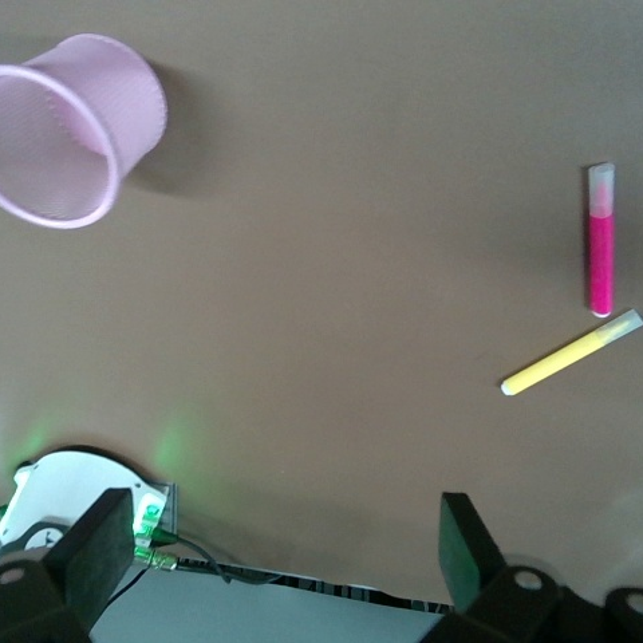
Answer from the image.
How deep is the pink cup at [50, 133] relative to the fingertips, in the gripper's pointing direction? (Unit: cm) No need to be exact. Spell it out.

Twenty centimetres.

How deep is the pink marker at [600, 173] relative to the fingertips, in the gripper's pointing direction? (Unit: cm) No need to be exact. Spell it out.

Twenty centimetres.

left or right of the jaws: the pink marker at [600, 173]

Right.

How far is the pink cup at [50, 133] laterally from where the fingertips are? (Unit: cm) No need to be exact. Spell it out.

Seventeen centimetres to the left.

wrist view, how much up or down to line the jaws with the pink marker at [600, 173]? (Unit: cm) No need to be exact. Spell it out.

Fifteen centimetres up.

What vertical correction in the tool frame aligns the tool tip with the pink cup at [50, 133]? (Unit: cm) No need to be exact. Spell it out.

Eighteen centimetres up.

